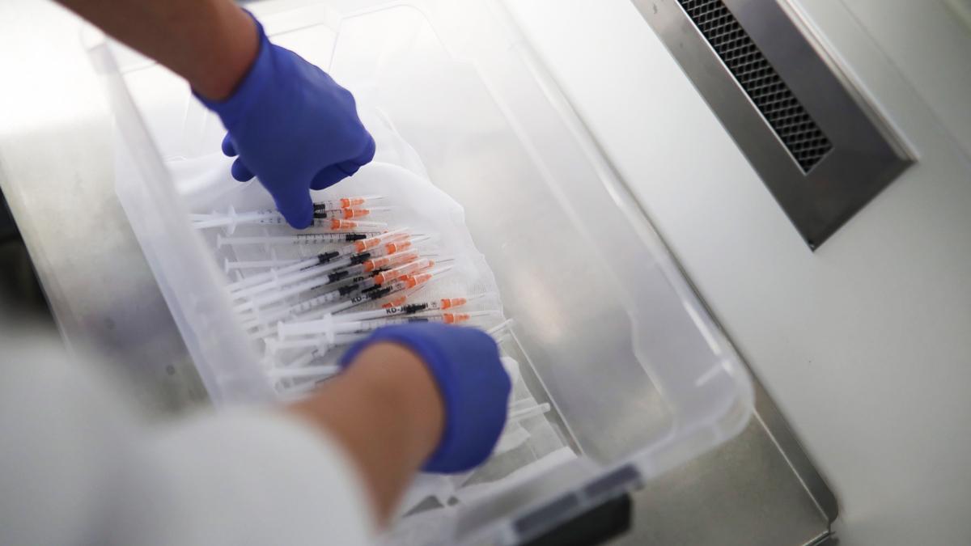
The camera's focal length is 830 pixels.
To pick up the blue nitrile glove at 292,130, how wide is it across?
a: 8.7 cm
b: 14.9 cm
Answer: a: 8.7 cm
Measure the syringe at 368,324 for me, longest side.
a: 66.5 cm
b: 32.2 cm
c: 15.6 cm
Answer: c: 15.6 cm
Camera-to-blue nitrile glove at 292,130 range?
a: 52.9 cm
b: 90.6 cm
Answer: a: 52.9 cm
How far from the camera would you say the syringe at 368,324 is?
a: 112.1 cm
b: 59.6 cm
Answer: b: 59.6 cm
